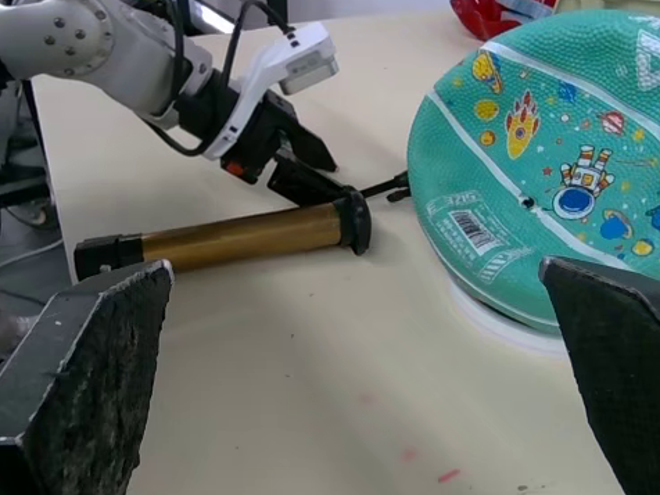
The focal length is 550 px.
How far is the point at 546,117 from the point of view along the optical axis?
0.928 ft

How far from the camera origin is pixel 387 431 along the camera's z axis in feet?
0.83

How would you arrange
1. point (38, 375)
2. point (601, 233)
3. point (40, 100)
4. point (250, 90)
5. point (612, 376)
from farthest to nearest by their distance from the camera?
point (40, 100) > point (250, 90) > point (601, 233) > point (612, 376) > point (38, 375)

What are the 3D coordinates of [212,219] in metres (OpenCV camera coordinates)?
(-0.085, -0.020, 0.392)

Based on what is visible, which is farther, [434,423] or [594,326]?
[434,423]

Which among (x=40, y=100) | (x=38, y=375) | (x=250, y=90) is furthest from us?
(x=40, y=100)

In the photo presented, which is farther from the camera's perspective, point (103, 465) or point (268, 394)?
point (268, 394)

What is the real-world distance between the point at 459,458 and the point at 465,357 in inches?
2.46

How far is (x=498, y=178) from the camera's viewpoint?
28.8 cm

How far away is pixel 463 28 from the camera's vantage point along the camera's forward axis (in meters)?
0.85

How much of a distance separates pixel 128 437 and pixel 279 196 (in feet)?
1.14

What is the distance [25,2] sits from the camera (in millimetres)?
290

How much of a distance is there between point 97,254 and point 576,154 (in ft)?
0.91

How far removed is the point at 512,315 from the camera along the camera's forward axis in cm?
28.6

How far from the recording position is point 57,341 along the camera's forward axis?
6.4cm

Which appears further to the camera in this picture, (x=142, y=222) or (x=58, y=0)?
(x=142, y=222)

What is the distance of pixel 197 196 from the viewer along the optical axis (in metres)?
0.42

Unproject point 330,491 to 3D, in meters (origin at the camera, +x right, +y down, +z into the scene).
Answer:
(0.000, 0.103, 0.230)

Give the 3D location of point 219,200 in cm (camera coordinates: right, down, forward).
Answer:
(-8.5, -3.6, 41.3)

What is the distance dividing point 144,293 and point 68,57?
0.28 m

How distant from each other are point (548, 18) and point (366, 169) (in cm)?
19.7

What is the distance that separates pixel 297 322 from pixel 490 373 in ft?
0.35

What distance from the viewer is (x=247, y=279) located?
0.34 metres
